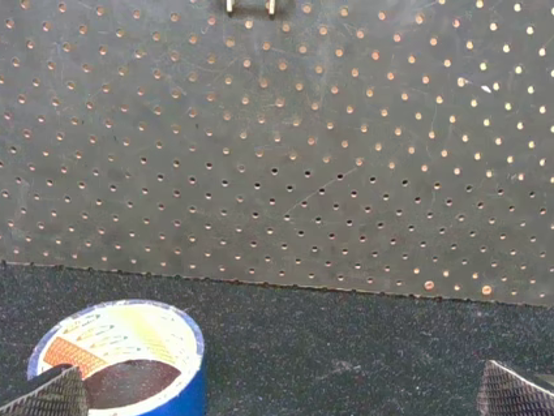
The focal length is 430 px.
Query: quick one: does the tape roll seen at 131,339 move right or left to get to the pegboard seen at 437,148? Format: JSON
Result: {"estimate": "right"}
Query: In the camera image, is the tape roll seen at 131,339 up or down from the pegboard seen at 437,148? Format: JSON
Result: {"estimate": "down"}
